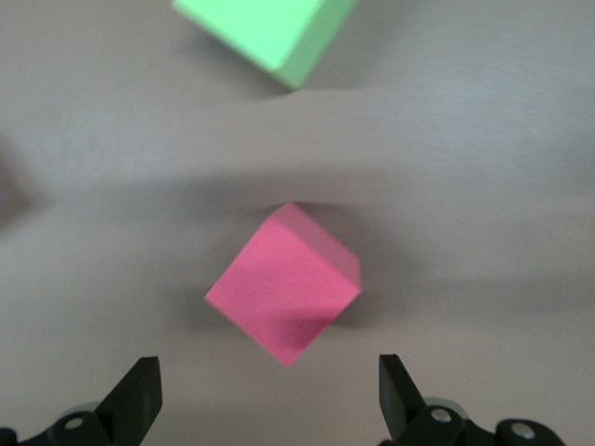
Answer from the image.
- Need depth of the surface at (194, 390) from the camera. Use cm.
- About 28.2 cm.
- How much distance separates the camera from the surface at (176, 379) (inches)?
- About 11.2 in.
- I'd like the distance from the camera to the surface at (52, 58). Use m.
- About 0.253 m.
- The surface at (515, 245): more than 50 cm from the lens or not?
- No.
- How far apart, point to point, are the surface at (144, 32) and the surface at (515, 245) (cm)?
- About 27.0 cm.
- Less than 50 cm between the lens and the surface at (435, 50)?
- Yes.
